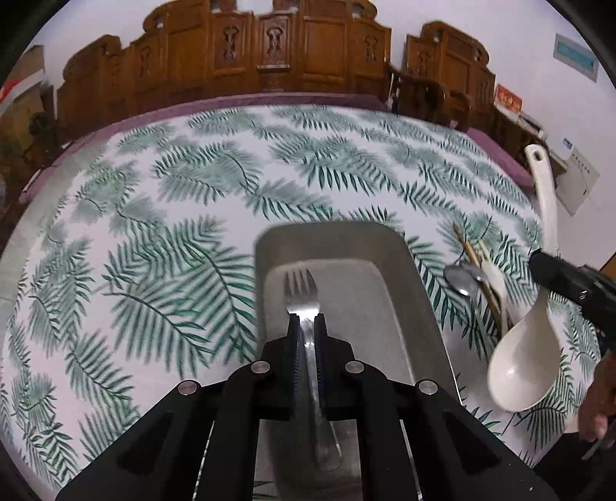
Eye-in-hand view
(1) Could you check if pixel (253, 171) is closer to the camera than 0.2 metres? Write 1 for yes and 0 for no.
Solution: 0
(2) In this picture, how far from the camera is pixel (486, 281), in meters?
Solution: 0.221 metres, roughly.
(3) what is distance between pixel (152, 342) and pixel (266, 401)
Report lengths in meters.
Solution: Around 0.162 metres, point to point.
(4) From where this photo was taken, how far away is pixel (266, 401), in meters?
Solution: Pixel (266, 401) sits about 0.069 metres away.
